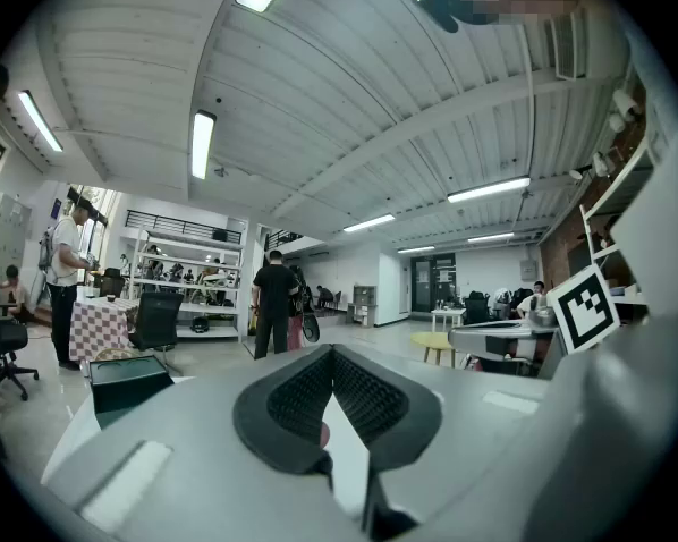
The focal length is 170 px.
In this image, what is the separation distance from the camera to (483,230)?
159.12 inches

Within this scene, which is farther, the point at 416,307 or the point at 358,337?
the point at 416,307

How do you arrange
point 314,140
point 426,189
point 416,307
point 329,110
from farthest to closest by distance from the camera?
point 416,307 > point 426,189 > point 314,140 > point 329,110

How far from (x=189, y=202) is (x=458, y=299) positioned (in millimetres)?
6791

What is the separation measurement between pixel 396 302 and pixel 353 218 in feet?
11.558

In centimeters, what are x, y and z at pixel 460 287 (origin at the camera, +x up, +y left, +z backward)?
(-64.6, -451.3, -562.8)

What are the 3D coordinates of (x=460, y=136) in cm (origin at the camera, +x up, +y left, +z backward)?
(159.7, -148.8, -147.5)

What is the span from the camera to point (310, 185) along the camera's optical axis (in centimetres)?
268.9

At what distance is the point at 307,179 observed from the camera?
2634 mm

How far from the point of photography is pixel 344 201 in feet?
10.965

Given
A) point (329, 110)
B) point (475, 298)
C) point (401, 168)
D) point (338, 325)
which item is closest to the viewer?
point (329, 110)

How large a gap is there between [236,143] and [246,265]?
2.468 meters

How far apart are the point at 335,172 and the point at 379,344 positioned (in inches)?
136.09

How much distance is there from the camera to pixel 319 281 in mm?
7038

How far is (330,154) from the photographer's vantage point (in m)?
2.055

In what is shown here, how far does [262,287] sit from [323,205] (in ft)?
7.535

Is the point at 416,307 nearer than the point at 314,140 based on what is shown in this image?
No

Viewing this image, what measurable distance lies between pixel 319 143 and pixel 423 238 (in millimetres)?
4680

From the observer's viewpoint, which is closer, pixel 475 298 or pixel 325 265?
pixel 475 298

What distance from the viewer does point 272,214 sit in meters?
3.900

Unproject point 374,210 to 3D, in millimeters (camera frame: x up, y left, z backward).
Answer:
(1371, -814, -3703)

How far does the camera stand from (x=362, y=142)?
5.949ft

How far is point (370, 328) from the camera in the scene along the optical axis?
16.754 feet
